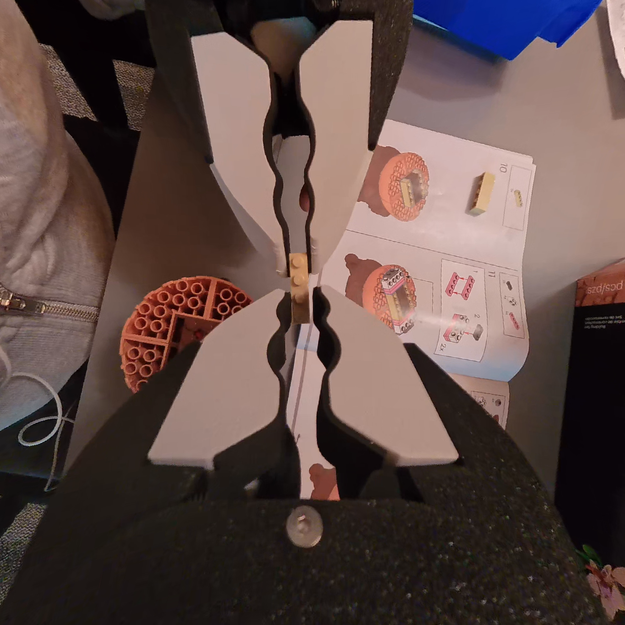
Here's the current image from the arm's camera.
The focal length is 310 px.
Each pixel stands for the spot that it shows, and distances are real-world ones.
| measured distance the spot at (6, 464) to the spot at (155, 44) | 15.5 inches |
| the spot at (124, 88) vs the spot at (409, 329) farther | the spot at (124, 88) |
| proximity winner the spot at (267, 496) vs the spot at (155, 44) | the spot at (155, 44) |
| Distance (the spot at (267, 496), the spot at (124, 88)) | 45.0 inches |
